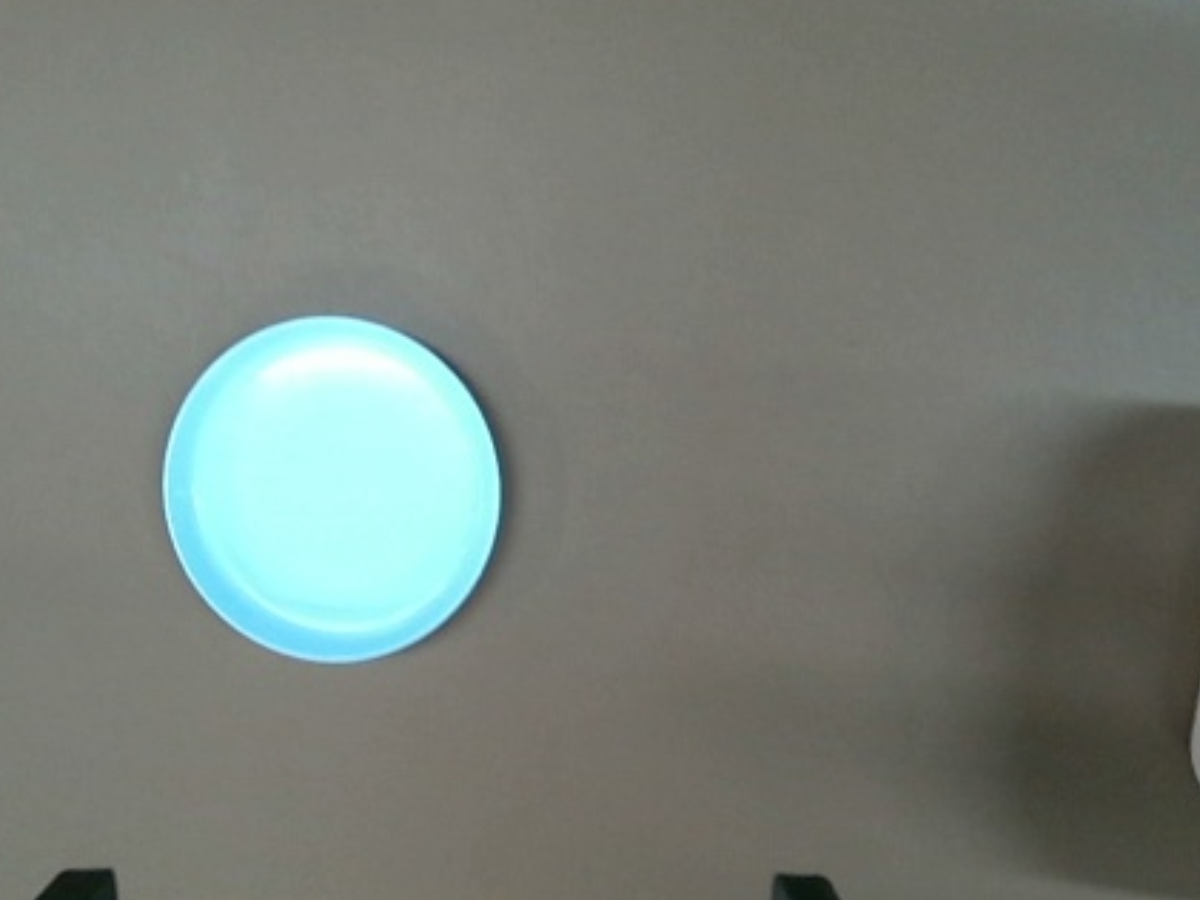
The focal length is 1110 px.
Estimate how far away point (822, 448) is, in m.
0.581
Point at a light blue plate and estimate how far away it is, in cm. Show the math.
Location: (329, 471)
Edge pixels: (210, 367), (454, 611)
Size in the image = √((454 − 210)² + (611 − 367)²) = 345 px
Real size ≈ 18.6 cm
Distance from the camera = focal length × real size ÷ size in the image = 1110 × 18.6 ÷ 345 = 59.8 cm
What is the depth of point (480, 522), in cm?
59.1
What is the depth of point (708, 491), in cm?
58.9
